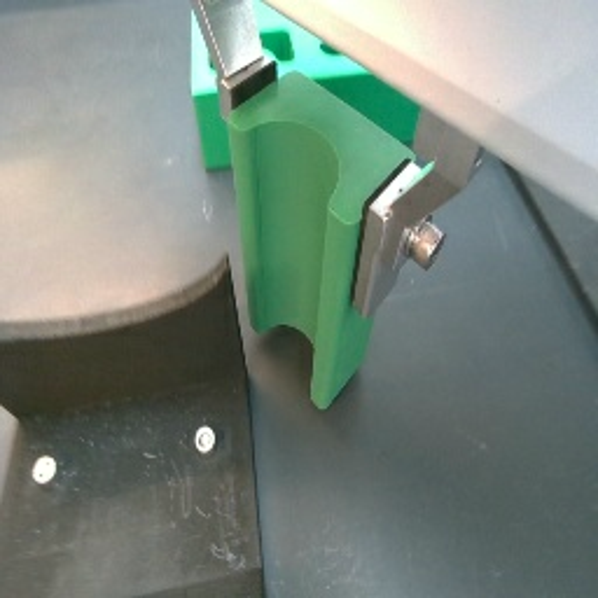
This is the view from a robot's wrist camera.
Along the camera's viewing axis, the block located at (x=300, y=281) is 0.18 meters out.
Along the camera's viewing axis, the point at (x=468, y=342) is 0.22 meters out.
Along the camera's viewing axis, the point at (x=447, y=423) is 0.19 meters out.
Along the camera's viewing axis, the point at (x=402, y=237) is 0.11 meters out.
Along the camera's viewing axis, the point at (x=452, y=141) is 0.09 meters out.
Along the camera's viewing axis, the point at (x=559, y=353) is 0.21 meters out.
